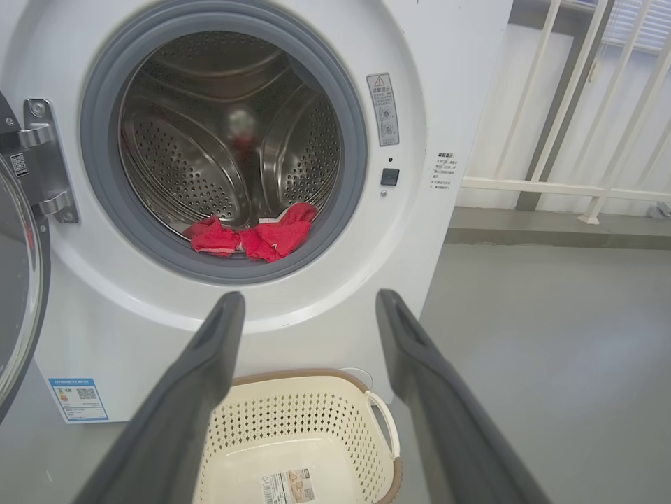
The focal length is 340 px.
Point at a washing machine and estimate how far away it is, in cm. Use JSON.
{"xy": [87, 123], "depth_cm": 35.1}
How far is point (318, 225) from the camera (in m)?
0.469
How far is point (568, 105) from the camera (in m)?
1.315
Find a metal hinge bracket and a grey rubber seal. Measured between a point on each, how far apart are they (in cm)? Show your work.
Metal hinge bracket: at (31, 145), depth ≈ 32.7 cm
Grey rubber seal: at (173, 19), depth ≈ 31.9 cm
Gap in the image plane ≈ 18.7 cm
Depth gap = 32.7 - 31.9 = 0.8 cm
Distance = √(gap in the image plane² + depth gap²) = √(18.7² + 0.8²) = 18.7 cm
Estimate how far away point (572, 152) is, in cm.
144.9
